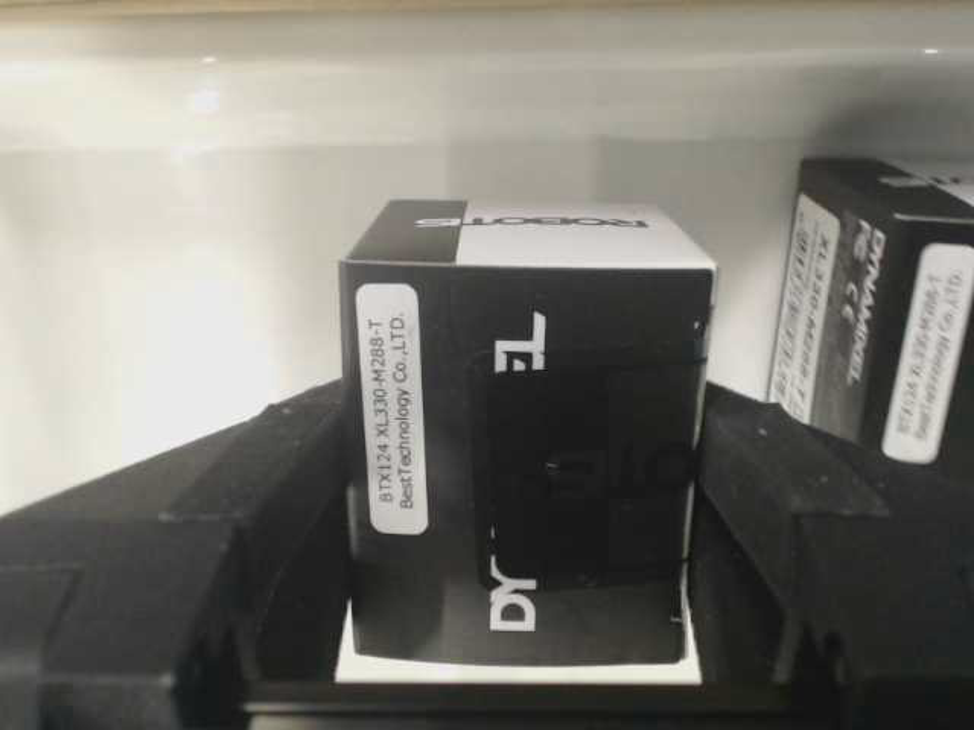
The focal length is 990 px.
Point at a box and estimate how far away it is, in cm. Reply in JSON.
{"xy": [525, 341], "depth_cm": 11.9}
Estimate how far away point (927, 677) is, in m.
0.08
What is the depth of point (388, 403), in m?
0.12
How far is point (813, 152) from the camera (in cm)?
19.3
